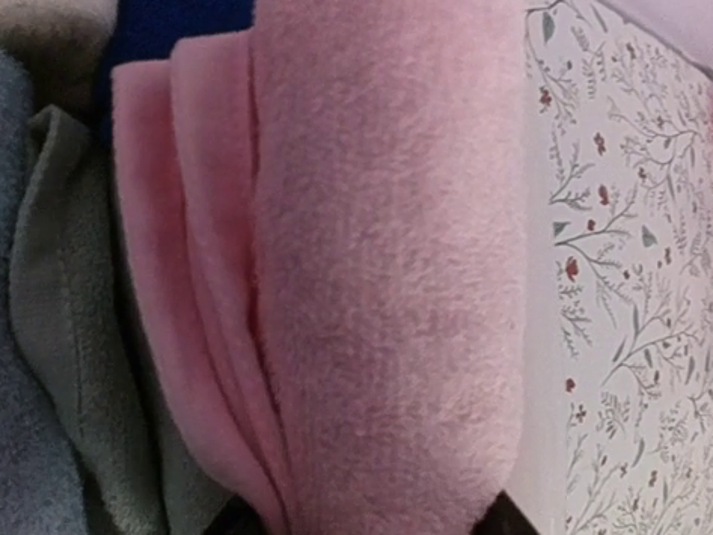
pale pink towel (x, y): (389,241)
